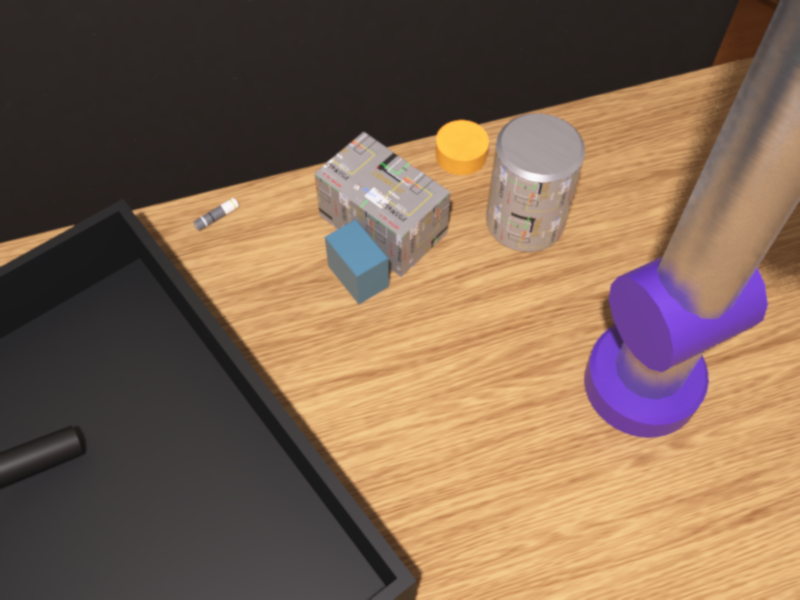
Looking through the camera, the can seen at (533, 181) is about 73.0 cm away.
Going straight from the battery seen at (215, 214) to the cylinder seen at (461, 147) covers 24.0 cm.
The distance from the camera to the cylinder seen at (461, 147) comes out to 85.7 cm.
